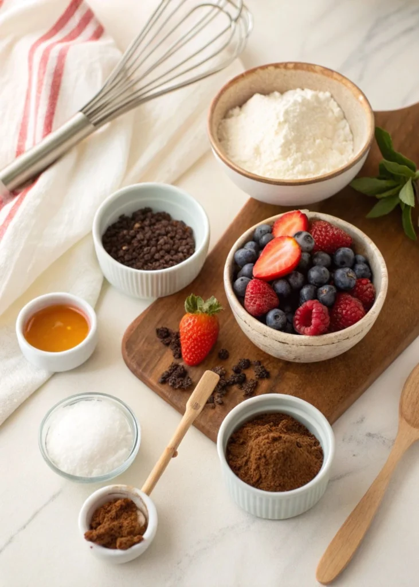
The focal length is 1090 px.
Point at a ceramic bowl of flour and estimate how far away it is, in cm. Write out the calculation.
Pixel: (291, 132)
Edge pixels: (207, 129), (373, 135)
Span in pixels = sqrt((373 - 207)**2 + (135 - 129)**2) = 166 px
Actual span ~ 14.3 cm
Distance from the camera = focal length * actual span / span in pixels = 1090 * 14.3 / 166 = 93.9 cm
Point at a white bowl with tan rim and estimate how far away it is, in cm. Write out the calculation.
Pixel: (281, 85)
Edge pixels: (208, 113), (369, 145)
Span in pixels = sqrt((369 - 208)**2 + (145 - 113)**2) = 164 px
Actual span ~ 14.3 cm
Distance from the camera = focal length * actual span / span in pixels = 1090 * 14.3 / 164 = 95.0 cm
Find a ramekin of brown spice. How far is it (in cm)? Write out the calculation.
Pixel: (275, 456)
Edge pixels: (270, 393), (281, 519)
Span in pixels = sqrt((281 - 270)**2 + (519 - 393)**2) = 126 px
Actual span ~ 9.0 cm
Distance from the camera = focal length * actual span / span in pixels = 1090 * 9.0 / 126 = 77.9 cm
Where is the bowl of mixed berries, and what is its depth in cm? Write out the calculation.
Pixel: (305, 285)
Edge pixels: (224, 278), (386, 292)
Span in pixels = sqrt((386 - 224)**2 + (292 - 278)**2) = 163 px
Actual span ~ 12.4 cm
Distance from the camera = focal length * actual span / span in pixels = 1090 * 12.4 / 163 = 82.9 cm
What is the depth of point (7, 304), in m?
0.889
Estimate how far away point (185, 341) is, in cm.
85.0
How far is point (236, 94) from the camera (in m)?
0.968
